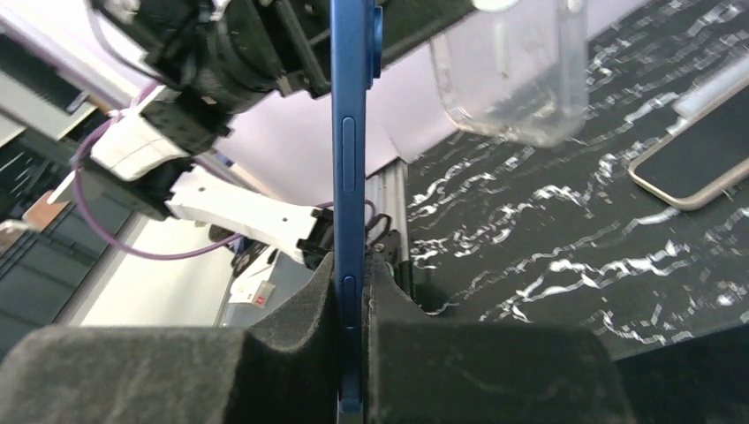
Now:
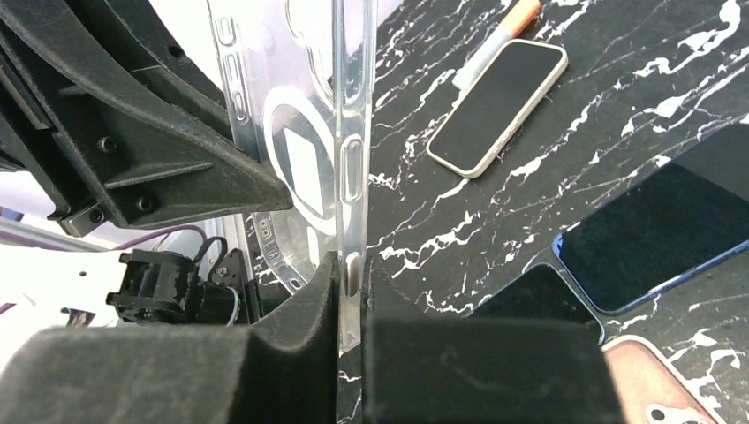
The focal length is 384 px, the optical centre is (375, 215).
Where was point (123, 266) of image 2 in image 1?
[313, 219]
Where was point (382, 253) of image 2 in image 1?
[555, 264]
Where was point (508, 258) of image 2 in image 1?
[722, 301]
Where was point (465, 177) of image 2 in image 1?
[674, 206]
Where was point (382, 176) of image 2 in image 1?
[567, 190]
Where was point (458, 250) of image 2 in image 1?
[655, 280]
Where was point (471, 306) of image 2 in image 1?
[661, 339]
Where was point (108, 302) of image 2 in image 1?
[297, 246]
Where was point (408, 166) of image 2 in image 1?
[601, 185]
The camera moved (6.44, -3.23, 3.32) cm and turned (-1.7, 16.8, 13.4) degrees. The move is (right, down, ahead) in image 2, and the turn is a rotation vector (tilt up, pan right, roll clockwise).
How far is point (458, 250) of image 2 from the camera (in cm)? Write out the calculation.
Match in image 1: (655, 280)
Lens distortion: small
Corrected for the turn = (655, 280) rotated by (1.7, -16.8, -13.4) degrees = (515, 215)
Disparity in x = 515 − 458 = 57 px
Pixels from centre = 515 − 375 = 140 px
Depth = (focal length × move right − pixels from centre × move ahead) / disparity = (384 × 6.44 − 140 × 3.32) / 57 = (2472.96 − 464.8) / 57 = 2008.16 / 57 = 35.2 cm
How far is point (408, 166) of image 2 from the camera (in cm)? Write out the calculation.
Match in image 1: (601, 185)
Lens distortion: small
Corrected for the turn = (601, 185) rotated by (1.7, -16.8, -13.4) degrees = (458, 144)
Disparity in x = 458 − 408 = 50 px
Pixels from centre = 458 − 375 = 83 px
Depth = (focal length × move right − pixels from centre × move ahead) / disparity = (384 × 6.44 − 83 × 3.32) / 50 = (2472.96 − 275.56) / 50 = 2197.4 / 50 = 43.9 cm
